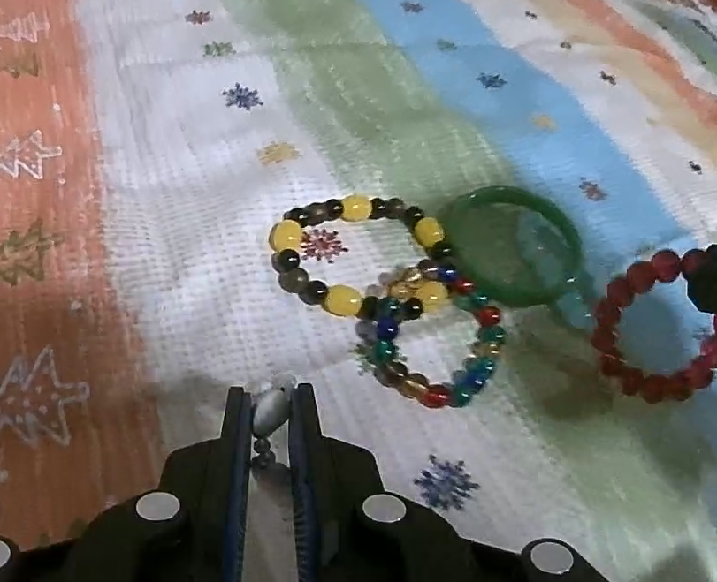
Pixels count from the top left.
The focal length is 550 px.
In camera coordinates, the spot at (676, 422) has a depth of 0.226 m.
The camera is separated from the spot at (92, 192) by 0.225 m.
The camera sees the spot at (425, 276) at a depth of 0.236 m.
